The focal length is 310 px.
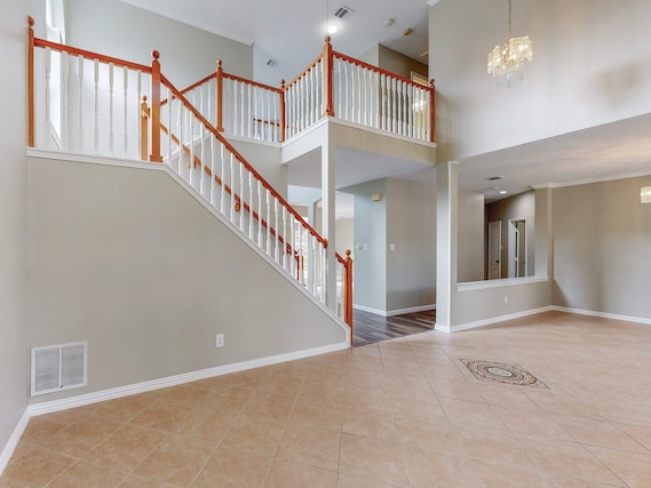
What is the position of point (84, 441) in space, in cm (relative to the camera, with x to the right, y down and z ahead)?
(-161, 132, 202)

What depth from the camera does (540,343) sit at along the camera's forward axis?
430cm

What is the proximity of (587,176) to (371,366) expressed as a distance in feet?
18.1

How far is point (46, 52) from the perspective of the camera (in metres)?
2.74

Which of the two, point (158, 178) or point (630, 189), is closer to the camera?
point (158, 178)

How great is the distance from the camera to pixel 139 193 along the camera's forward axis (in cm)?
271

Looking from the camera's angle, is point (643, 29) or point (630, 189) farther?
point (630, 189)

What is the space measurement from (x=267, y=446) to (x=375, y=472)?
702 millimetres

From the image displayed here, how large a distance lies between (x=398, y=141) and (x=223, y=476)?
13.9 feet

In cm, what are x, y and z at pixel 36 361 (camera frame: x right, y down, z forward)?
(-224, 91, 232)

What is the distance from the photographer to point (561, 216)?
21.3ft

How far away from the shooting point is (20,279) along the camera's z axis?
2.13 meters

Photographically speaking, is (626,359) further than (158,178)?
Yes

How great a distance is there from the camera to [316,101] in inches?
168

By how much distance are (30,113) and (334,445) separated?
133 inches

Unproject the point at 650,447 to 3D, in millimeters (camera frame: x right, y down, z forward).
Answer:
(2095, 1319, 2112)

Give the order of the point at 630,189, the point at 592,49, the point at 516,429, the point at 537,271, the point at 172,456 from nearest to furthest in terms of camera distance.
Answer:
the point at 172,456
the point at 516,429
the point at 592,49
the point at 630,189
the point at 537,271

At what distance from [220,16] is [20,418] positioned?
19.7 ft

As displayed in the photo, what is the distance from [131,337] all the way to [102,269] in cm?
64

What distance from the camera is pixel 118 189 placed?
2626mm

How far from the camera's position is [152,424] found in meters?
2.23

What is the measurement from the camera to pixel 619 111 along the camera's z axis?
10.4 feet

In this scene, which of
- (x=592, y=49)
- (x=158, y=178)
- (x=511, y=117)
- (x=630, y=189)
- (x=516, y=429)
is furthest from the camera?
(x=630, y=189)
